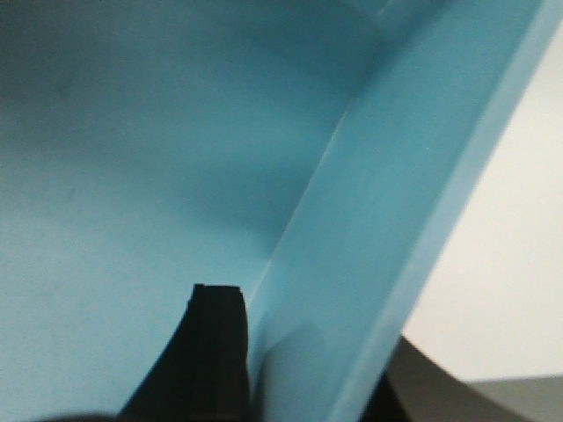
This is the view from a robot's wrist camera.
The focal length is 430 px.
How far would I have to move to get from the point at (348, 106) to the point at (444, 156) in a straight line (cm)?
~7.1 cm

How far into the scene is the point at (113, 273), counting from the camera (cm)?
~14.4 cm

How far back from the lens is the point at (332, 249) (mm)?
~109 mm

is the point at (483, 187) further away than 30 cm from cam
no

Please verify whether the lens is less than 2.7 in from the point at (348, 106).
no

